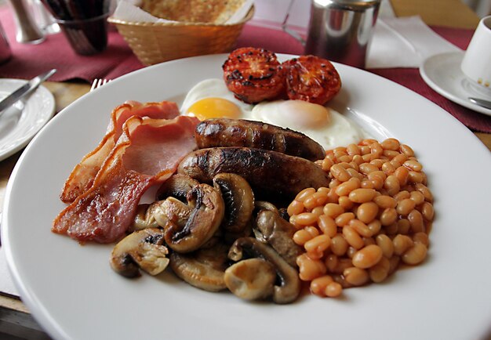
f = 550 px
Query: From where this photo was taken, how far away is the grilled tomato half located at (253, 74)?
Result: Somewhere near 479 mm.
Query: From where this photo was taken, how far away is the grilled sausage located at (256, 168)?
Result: Somewhere near 380 mm.
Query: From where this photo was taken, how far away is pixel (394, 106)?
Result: Somewhere near 474 mm.
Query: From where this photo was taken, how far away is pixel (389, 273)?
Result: Somewhere near 347 mm.
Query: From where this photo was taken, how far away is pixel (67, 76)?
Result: Somewhere near 556 mm.
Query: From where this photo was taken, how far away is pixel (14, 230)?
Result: Somewhere near 351 mm.
